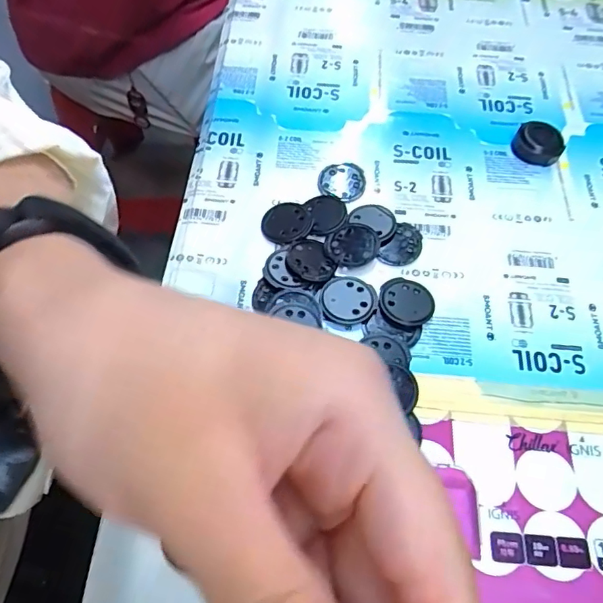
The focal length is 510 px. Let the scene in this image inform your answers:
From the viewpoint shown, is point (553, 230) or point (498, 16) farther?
point (498, 16)

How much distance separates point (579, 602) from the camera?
218 mm

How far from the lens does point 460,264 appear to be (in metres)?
0.295

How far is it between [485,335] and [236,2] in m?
0.330

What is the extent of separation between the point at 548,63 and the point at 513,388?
0.848ft

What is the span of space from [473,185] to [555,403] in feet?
0.474

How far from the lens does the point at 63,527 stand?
0.878 ft

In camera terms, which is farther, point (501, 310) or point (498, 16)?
point (498, 16)

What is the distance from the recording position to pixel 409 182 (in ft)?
1.067

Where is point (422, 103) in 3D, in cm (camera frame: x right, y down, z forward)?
(8.5, -14.0, 36.1)

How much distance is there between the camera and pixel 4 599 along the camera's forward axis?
0.252 m

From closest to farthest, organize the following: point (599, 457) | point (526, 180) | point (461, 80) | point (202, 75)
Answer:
1. point (599, 457)
2. point (526, 180)
3. point (461, 80)
4. point (202, 75)

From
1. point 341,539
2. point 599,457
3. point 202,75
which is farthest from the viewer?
point 202,75

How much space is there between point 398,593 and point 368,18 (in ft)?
1.394

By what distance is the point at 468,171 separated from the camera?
1.081ft

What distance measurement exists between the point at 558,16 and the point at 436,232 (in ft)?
0.818

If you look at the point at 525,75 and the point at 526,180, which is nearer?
the point at 526,180

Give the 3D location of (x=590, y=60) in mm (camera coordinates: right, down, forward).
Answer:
(218, -182, 386)

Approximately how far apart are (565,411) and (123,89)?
66.7 centimetres

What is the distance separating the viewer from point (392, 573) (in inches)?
3.58

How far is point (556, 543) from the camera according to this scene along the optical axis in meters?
0.228

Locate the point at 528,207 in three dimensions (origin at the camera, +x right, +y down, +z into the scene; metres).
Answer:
(0.141, -0.058, 0.317)

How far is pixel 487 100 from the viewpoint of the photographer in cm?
36.2
